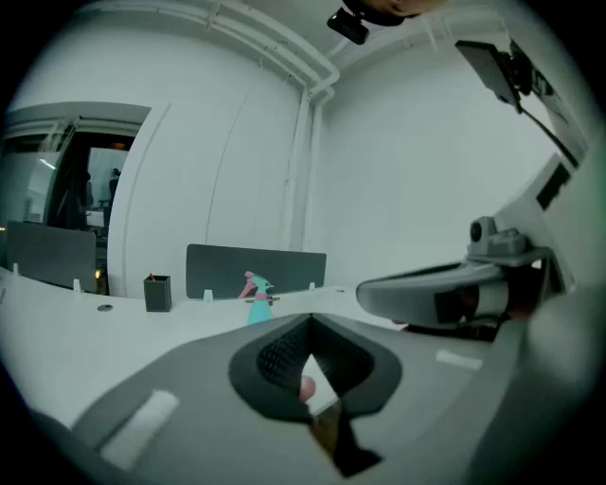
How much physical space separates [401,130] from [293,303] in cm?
145.3

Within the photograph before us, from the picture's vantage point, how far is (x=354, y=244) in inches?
40.54

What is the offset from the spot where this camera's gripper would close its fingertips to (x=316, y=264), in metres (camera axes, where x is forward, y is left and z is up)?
(0.775, -0.068, -0.086)

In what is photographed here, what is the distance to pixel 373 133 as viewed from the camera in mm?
1004

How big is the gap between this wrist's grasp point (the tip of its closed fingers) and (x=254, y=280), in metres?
0.284

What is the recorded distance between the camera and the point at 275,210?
1017mm

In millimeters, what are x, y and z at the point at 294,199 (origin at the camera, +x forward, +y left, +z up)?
(1015, 77, 316)

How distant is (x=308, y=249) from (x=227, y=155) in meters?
0.874

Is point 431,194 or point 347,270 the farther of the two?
point 347,270

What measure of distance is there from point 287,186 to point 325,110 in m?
1.303

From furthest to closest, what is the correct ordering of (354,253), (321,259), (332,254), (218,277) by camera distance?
1. (332,254)
2. (354,253)
3. (321,259)
4. (218,277)

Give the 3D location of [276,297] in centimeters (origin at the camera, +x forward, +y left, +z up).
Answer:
(69.6, 14.1, -28.3)

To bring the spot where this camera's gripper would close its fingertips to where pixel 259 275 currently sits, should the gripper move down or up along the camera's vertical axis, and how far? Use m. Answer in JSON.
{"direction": "down", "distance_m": 0.107}

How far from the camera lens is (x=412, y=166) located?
2.550 ft

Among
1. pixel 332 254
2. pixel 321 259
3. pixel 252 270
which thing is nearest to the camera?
pixel 252 270

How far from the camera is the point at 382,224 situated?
2.962ft

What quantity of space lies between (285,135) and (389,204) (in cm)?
99.3

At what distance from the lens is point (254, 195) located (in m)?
0.910

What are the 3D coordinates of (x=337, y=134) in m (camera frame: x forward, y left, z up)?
(1.299, -0.354, 1.168)

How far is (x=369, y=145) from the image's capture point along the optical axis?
102.5cm

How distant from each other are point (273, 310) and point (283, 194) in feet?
2.691

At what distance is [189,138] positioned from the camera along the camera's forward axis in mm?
601

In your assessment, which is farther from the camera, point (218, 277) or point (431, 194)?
point (431, 194)

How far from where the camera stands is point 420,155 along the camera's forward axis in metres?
0.732

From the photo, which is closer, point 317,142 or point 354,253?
point 354,253

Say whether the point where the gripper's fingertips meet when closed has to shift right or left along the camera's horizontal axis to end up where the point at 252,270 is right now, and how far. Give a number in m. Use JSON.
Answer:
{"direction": "left", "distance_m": 0.257}

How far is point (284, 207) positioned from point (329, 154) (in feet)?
2.742
